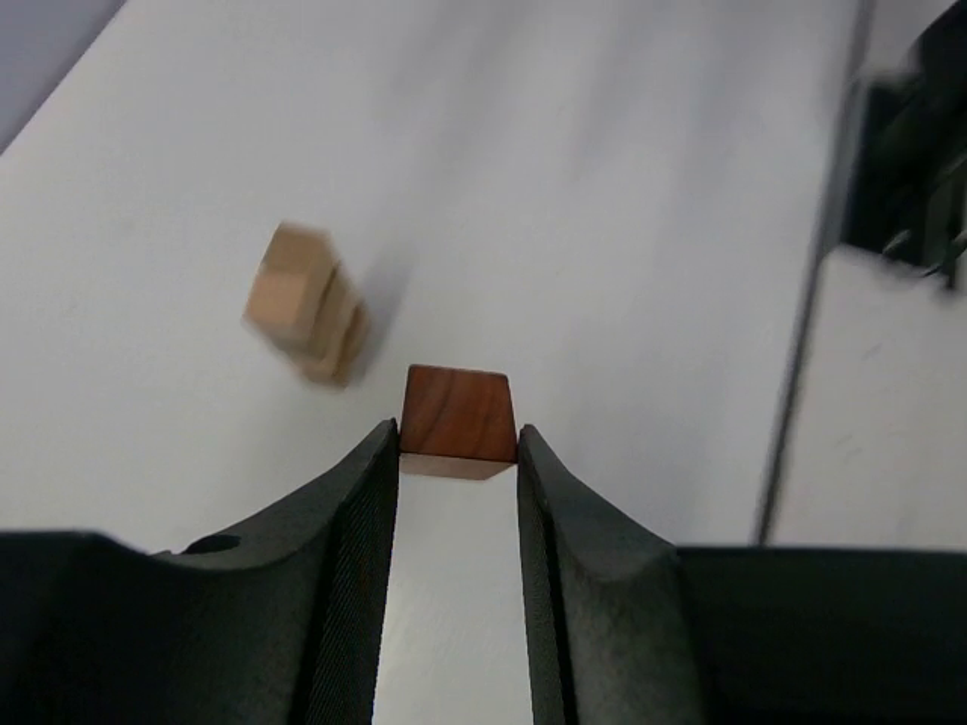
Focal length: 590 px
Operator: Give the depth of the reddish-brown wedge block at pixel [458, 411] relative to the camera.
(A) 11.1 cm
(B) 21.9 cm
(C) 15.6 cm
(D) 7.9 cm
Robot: (C)
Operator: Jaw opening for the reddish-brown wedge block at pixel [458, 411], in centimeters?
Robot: 2.9 cm
